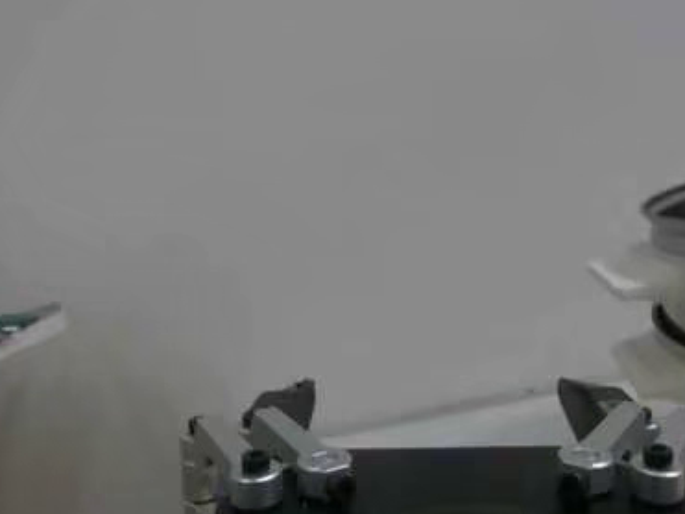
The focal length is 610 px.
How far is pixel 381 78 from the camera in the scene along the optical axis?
25.36 inches

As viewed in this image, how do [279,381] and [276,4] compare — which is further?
[279,381]

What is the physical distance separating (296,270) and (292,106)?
18.1cm

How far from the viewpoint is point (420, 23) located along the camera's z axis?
627 millimetres

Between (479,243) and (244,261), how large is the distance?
26.4cm

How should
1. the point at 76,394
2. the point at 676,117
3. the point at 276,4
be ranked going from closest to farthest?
the point at 676,117
the point at 276,4
the point at 76,394

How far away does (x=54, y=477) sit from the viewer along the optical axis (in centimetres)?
78.8

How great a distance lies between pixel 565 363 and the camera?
25.80 inches

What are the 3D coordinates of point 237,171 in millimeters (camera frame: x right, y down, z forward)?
(-115, -95, 687)

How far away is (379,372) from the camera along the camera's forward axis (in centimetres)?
69.4

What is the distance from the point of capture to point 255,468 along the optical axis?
0.542 ft

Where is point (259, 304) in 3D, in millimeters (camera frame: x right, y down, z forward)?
(-93, 53, 707)

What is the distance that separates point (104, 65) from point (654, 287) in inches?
24.36

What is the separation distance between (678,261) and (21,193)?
27.48 inches

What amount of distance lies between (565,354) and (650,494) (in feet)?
1.774

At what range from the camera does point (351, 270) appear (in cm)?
68.2

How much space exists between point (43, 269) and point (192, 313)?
7.29 inches

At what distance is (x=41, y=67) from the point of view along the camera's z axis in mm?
708

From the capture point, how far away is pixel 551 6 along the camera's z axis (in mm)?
599

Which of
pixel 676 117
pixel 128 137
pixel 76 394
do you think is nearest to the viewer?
pixel 676 117

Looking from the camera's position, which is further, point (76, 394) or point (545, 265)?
point (76, 394)

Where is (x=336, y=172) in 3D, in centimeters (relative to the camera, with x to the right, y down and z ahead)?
(-0.5, -9.2, 66.8)

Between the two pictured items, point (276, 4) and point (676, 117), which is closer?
point (676, 117)
